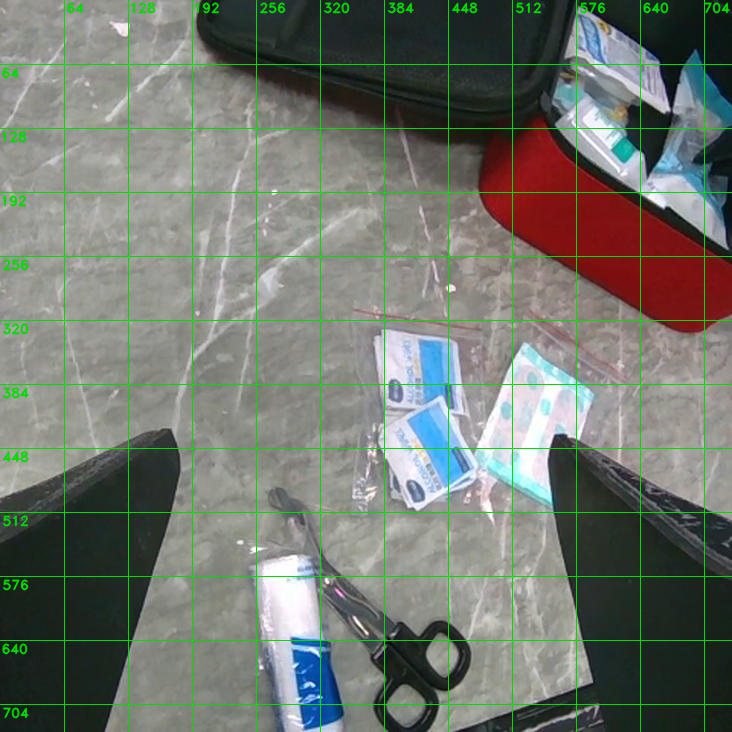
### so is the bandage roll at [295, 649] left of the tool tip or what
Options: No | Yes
Yes

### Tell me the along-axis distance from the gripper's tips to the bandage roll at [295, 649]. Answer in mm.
10 millimeters

